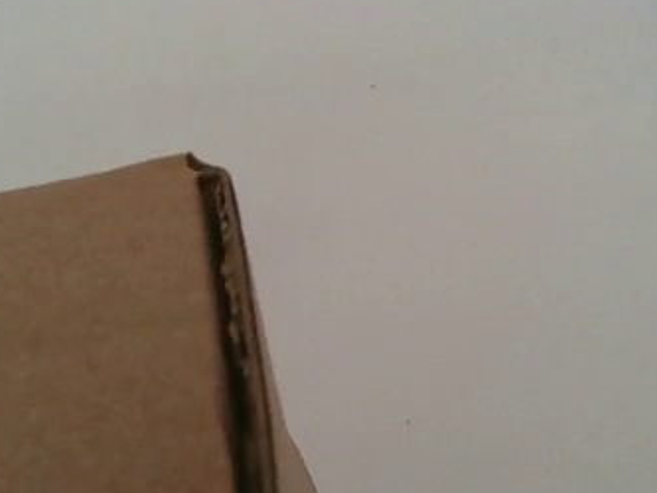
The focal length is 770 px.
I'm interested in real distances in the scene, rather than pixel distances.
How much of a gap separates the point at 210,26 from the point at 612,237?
0.22 metres

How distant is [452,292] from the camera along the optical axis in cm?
31.1

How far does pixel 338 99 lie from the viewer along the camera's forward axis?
1.210 feet

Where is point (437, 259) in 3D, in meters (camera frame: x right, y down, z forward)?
(0.045, 0.006, 0.320)

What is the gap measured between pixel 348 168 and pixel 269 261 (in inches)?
2.26

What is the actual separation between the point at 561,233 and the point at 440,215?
5.0 cm

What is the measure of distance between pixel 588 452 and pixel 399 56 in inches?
8.11

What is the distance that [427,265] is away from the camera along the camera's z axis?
319 millimetres

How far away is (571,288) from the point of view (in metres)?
0.31

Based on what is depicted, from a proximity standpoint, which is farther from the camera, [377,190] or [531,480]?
[377,190]

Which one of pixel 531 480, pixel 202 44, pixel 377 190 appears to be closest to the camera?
pixel 531 480

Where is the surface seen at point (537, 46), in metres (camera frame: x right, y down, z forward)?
(0.100, -0.095, 0.376)

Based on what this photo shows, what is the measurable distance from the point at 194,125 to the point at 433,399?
17.3 centimetres

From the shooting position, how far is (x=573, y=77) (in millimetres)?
364

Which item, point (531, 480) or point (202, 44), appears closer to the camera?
point (531, 480)

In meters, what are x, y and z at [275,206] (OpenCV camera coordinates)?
(-0.023, -0.017, 0.340)

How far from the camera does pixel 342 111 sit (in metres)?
0.36

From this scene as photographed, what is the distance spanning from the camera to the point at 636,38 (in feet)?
1.23

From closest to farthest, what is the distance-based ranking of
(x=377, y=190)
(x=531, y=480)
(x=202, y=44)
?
1. (x=531, y=480)
2. (x=377, y=190)
3. (x=202, y=44)

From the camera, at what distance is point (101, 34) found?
0.41 meters

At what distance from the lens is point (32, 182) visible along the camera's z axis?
1.174ft

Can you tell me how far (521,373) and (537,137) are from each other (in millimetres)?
114

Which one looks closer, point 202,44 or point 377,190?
point 377,190
